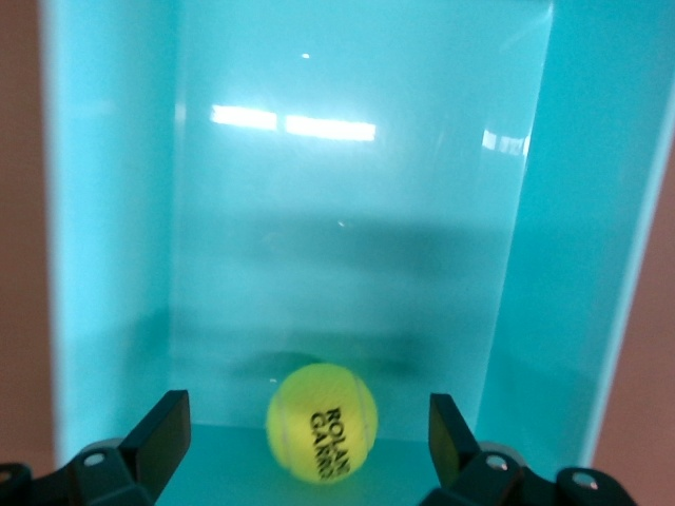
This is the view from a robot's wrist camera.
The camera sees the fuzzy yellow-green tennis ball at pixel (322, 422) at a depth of 9.0in.
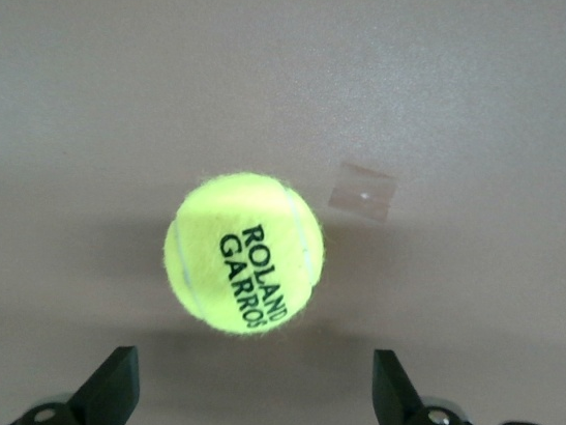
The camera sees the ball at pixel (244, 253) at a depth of 5.7in.
